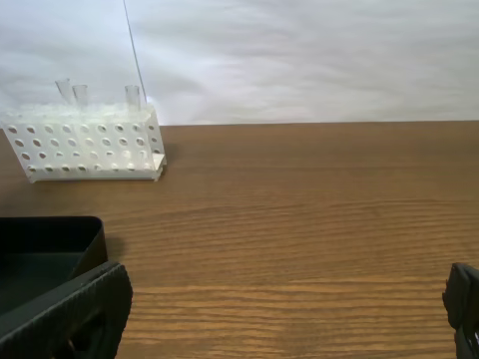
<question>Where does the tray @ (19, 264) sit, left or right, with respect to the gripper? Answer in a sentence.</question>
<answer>Relative to the end effector, the tray falls on the left.</answer>
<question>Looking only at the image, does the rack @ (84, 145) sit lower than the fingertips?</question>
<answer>No.</answer>
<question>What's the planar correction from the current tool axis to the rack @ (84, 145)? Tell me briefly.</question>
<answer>It's 28 centimetres to the left and 9 centimetres down.</answer>
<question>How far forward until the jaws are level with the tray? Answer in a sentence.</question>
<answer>Along the tool axis, the tray sits beyond the tool tip by 17 centimetres.</answer>
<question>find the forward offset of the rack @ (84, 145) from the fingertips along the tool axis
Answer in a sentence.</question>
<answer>In the pointing direction, the distance still to close between the jaws and the rack is 33 centimetres.</answer>
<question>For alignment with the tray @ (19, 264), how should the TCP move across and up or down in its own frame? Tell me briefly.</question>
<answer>Shift 27 centimetres to the left and 15 centimetres down.</answer>
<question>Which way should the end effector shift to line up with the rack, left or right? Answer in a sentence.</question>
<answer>Horizontally, the rack is offset from the gripper to the left.</answer>
